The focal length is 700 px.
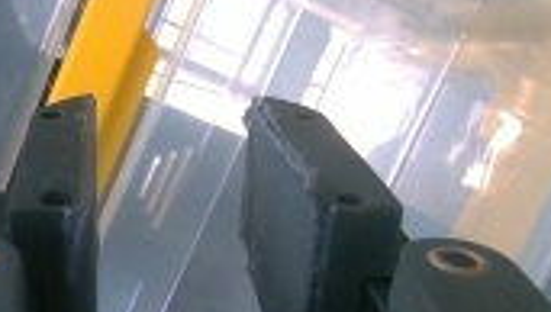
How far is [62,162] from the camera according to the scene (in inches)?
3.59

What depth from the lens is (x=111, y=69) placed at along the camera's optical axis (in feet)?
0.437

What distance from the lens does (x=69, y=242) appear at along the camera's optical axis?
0.261 ft

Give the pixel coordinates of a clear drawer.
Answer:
[410, 123]

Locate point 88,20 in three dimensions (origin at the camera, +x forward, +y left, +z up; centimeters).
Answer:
(13.2, 3.6, 2.6)

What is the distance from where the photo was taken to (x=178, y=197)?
0.345 feet

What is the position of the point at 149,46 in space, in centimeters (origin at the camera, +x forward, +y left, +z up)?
(13.7, 2.5, 2.1)

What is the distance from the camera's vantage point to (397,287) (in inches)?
3.30

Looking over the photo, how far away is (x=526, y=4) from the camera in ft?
0.408

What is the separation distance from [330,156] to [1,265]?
48 millimetres

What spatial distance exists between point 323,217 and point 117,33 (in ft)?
0.214

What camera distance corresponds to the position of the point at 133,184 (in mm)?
102

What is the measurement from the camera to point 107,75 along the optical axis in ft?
0.437

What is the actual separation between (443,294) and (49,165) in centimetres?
5.0
